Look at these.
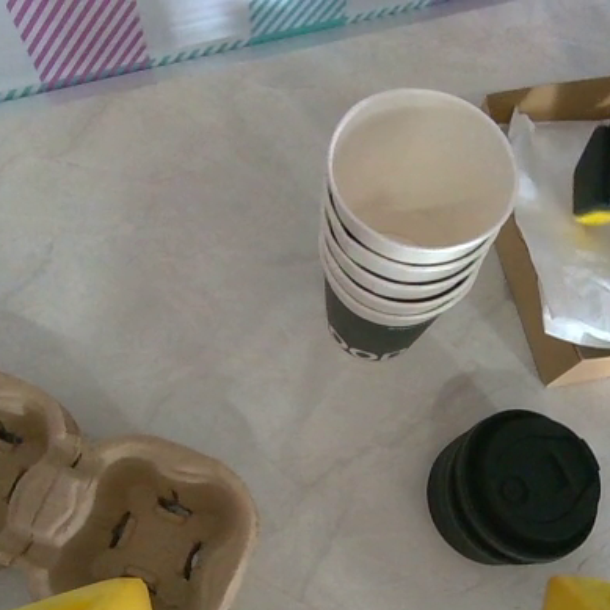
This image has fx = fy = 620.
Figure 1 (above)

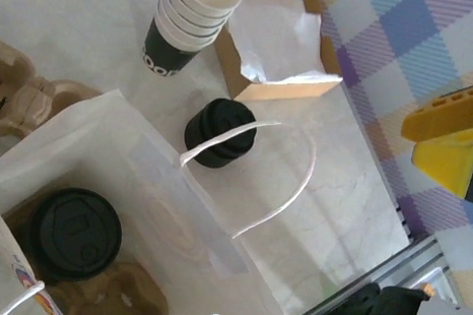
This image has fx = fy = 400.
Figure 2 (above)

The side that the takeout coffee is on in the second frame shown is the left.
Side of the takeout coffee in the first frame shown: right.
